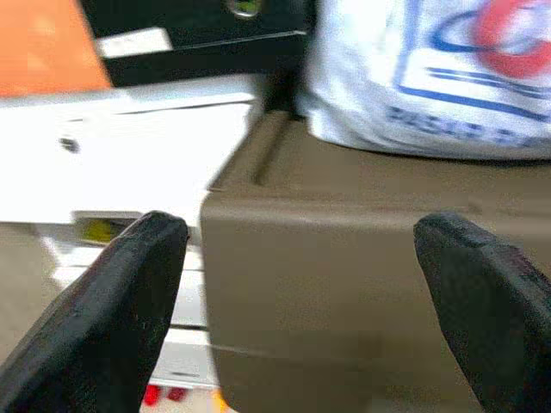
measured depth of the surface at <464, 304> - 78 mm
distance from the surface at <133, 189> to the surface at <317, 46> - 270 mm
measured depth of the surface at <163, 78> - 346 mm
